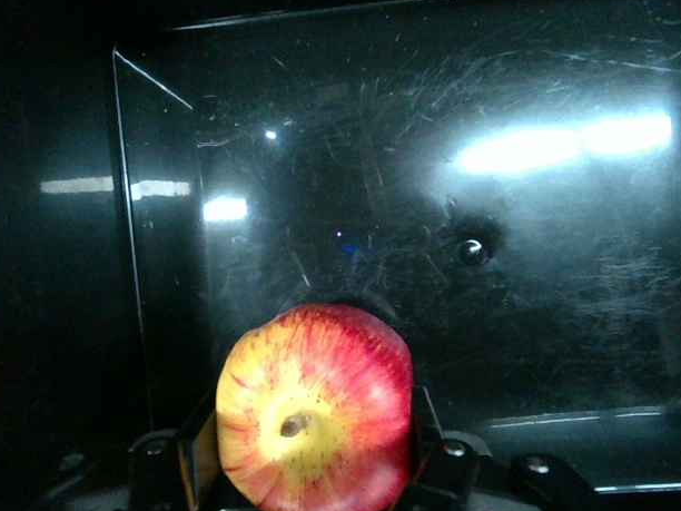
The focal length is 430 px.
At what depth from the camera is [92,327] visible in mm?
166

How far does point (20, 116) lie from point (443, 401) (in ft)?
0.62

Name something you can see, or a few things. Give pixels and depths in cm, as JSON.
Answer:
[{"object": "apple", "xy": [316, 411], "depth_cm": 12.5}]

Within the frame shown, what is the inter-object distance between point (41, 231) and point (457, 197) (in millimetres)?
156

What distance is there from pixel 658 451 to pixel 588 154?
128 millimetres

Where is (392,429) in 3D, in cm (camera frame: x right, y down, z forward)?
(1.5, 5.1, 12.5)

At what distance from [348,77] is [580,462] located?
0.19 meters

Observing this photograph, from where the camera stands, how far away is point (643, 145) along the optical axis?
17.5 cm

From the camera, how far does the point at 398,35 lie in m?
0.18

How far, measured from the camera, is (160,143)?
0.19 metres

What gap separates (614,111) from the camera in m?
0.18

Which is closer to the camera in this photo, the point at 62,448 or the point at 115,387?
the point at 62,448

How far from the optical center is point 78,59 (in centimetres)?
17.2

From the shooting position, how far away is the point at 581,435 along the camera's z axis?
0.589 ft

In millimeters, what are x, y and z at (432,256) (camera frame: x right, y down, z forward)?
(39, 1, 183)

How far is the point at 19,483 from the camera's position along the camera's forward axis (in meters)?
0.10

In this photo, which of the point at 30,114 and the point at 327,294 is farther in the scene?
the point at 327,294

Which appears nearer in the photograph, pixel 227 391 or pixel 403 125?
pixel 227 391
